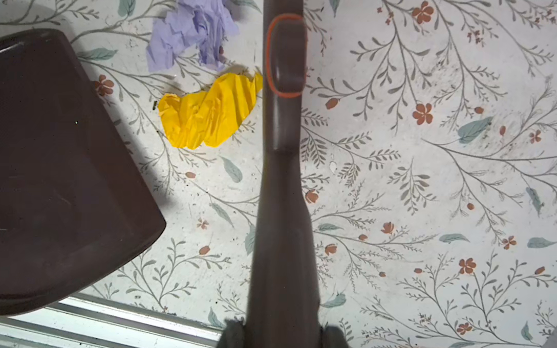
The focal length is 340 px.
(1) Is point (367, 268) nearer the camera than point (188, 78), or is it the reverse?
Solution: Point (188, 78), it seems.
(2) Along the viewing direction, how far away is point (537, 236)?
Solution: I'd say 342 mm.
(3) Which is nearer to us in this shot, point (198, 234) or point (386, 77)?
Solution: Point (386, 77) is in front.
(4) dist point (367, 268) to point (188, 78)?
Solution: It's about 236 mm.
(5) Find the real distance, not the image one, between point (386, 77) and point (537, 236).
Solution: Around 227 mm, point to point.
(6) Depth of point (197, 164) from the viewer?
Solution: It's about 290 mm away.
